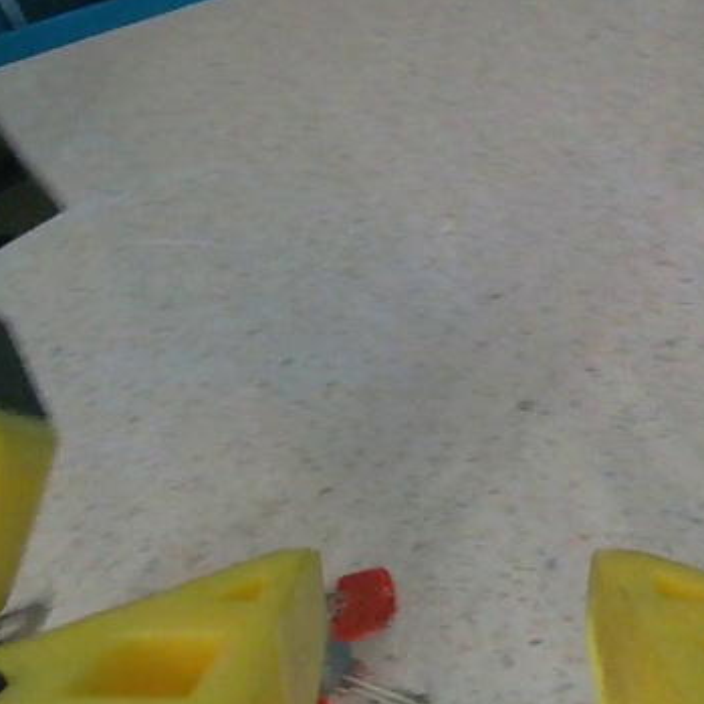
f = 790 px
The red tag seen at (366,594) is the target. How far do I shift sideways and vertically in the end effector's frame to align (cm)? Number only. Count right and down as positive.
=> [-3.0, 15.6]
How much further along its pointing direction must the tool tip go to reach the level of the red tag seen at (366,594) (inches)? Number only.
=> 5.7
